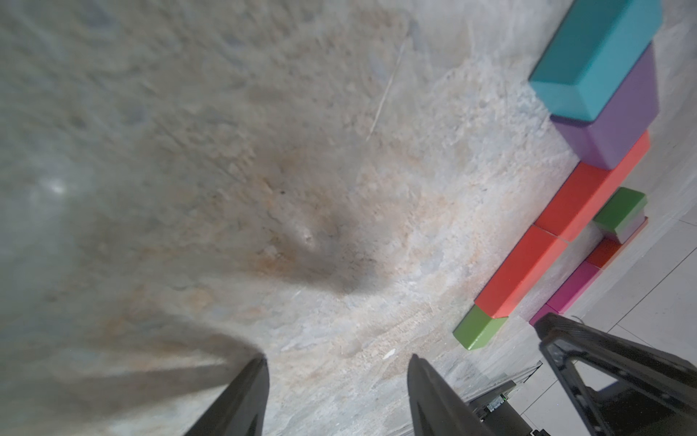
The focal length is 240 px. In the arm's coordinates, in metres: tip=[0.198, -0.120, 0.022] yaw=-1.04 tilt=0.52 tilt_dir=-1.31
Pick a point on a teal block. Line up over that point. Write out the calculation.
Teal block: at (606, 32)
Where the gripper would land: (326, 339)
Gap right in the picture ≈ 0.082 m
Gap up in the picture ≈ 0.099 m
Picture right, in the arm's axes = (cos(yaw), sin(yaw)) = (cos(-1.04), sin(-1.04)) = (0.506, -0.862)
Picture up, in the arm's axes = (-sin(yaw), cos(yaw)) = (0.862, 0.506)
Move = gap right × picture right + gap up × picture up = 0.082 × (0.506, -0.862) + 0.099 × (0.862, 0.506) = (0.127, -0.021) m
Goal = tip + move = (0.198, -0.120) + (0.127, -0.021) = (0.325, -0.141) m
Length of the move = √(0.127² + (-0.021)²) = 0.129 m
Lined up already (within 0.02 m)? 0.129 ≥ 0.02, so no
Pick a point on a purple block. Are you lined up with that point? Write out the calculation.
Purple block: at (601, 140)
Where the gripper would land: (326, 339)
Gap right in the picture ≈ 0.117 m
Gap up in the picture ≈ 0.067 m
Picture right, in the arm's axes = (cos(yaw), sin(yaw)) = (cos(-1.04), sin(-1.04)) = (0.506, -0.862)
Picture up, in the arm's axes = (-sin(yaw), cos(yaw)) = (0.862, 0.506)
Move = gap right × picture right + gap up × picture up = 0.117 × (0.506, -0.862) + 0.067 × (0.862, 0.506) = (0.117, -0.067) m
Goal = tip + move = (0.198, -0.120) + (0.117, -0.067) = (0.315, -0.187) m
Length of the move = √(0.117² + (-0.067)²) = 0.135 m
Lined up (within 0.02 m)? 0.135 ≥ 0.02, so no
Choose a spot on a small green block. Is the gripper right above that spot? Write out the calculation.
Small green block: at (477, 327)
Where the gripper would land: (326, 339)
Gap right in the picture ≈ 0.107 m
Gap up in the picture ≈ -0.052 m (measured parallel to the ground, though from here the point appears above the landing spot)
Picture right, in the arm's axes = (cos(yaw), sin(yaw)) = (cos(-1.04), sin(-1.04)) = (0.506, -0.862)
Picture up, in the arm's axes = (-sin(yaw), cos(yaw)) = (0.862, 0.506)
Move = gap right × picture right + gap up × picture up = 0.107 × (0.506, -0.862) + (-0.052) × (0.862, 0.506) = (0.009, -0.119) m
Goal = tip + move = (0.198, -0.120) + (0.009, -0.119) = (0.207, -0.239) m
Length of the move = √(0.009² + (-0.119)²) = 0.119 m
Lined up (within 0.02 m)? 0.119 ≥ 0.02, so no
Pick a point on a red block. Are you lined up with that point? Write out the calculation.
Red block: at (538, 249)
Where the gripper would land: (326, 339)
Gap right in the picture ≈ 0.133 m
Gap up in the picture ≈ 0.005 m
Picture right, in the arm's axes = (cos(yaw), sin(yaw)) = (cos(-1.04), sin(-1.04)) = (0.506, -0.862)
Picture up, in the arm's axes = (-sin(yaw), cos(yaw)) = (0.862, 0.506)
Move = gap right × picture right + gap up × picture up = 0.133 × (0.506, -0.862) + 0.005 × (0.862, 0.506) = (0.072, -0.112) m
Goal = tip + move = (0.198, -0.120) + (0.072, -0.112) = (0.270, -0.232) m
Length of the move = √(0.072² + (-0.112)²) = 0.133 m
Lined up (within 0.02 m)? 0.133 ≥ 0.02, so no
